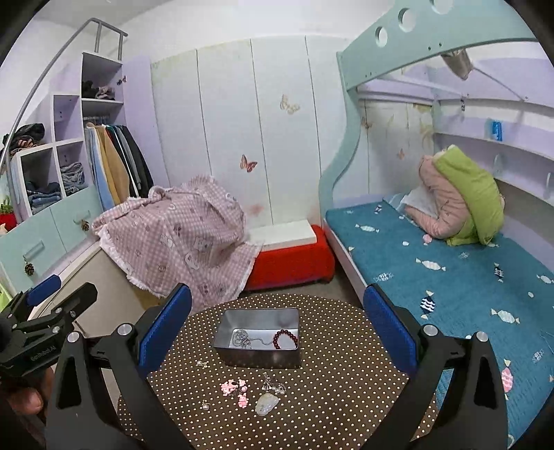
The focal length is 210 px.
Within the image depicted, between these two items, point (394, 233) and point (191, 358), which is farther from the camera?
point (394, 233)

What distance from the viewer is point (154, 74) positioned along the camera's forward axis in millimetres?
1105

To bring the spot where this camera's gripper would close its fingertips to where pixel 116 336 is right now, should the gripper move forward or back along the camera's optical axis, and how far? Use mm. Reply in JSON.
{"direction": "back", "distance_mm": 73}

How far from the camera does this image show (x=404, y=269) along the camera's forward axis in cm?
87.7

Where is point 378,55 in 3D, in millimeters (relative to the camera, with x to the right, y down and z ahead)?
(506, -841, 717)

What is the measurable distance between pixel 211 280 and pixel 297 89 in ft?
4.385

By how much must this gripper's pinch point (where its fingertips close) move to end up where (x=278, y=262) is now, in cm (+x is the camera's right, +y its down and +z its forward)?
(0.7, 20.6, 125.3)

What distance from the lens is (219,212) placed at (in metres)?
1.227

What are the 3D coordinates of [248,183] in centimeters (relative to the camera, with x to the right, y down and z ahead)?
(-20.4, -30.1, 152.9)

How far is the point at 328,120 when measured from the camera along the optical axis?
4.492ft

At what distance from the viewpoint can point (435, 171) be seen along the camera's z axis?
1015mm

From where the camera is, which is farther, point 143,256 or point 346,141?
point 346,141

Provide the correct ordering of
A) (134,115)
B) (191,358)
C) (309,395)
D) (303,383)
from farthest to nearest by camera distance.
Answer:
(134,115) > (191,358) > (303,383) > (309,395)

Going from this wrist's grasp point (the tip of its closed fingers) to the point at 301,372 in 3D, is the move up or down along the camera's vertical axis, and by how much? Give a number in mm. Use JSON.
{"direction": "down", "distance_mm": 215}

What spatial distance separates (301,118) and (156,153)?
107.3cm

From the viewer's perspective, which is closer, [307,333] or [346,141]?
[307,333]

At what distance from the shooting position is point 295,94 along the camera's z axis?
1.287 meters

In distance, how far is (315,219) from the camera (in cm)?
167.4

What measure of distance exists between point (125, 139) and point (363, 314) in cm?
156.8

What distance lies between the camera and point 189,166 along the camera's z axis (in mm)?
1436

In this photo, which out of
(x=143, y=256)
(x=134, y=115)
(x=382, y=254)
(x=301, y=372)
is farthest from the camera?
(x=134, y=115)

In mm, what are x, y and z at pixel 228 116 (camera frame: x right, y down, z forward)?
(-337, -756, 1322)

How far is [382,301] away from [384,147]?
1711 mm

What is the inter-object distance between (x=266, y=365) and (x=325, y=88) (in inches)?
62.66

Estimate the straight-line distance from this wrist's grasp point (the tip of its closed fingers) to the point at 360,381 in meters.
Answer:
0.287

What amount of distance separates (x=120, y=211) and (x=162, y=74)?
105.9 centimetres

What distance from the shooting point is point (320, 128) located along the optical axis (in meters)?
1.394
